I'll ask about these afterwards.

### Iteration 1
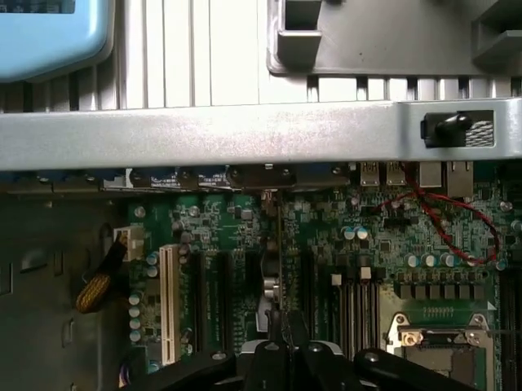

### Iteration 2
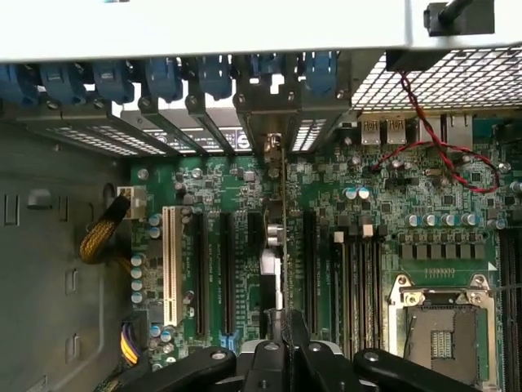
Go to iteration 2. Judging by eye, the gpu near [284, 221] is 17 cm from the camera.
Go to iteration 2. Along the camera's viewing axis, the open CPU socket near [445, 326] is 23 cm out.
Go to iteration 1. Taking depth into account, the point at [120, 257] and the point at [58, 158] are 12 cm apart.
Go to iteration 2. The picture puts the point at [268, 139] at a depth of 19 cm.
